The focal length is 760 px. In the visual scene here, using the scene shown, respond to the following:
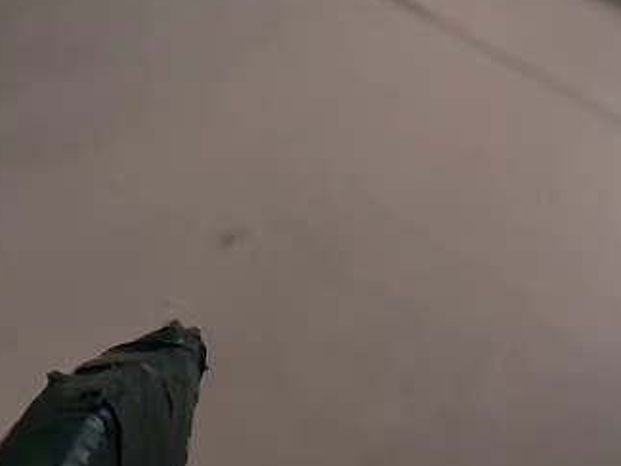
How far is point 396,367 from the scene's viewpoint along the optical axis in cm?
18.8

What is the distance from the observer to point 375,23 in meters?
0.31

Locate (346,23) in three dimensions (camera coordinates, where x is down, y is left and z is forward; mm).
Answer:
(-84, -15, 312)

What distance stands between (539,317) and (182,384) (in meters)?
0.14

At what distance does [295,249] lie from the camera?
220 mm

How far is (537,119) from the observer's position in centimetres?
27.2

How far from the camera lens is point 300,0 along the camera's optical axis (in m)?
0.32

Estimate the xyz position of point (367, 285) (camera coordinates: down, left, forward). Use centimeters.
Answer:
(1.5, -1.6, 21.1)

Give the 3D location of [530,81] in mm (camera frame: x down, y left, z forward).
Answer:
(-59, -85, 290)

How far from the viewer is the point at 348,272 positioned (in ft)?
0.70

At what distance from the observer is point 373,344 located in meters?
0.19

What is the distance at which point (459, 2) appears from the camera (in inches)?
12.94

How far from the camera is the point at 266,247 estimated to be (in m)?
0.22
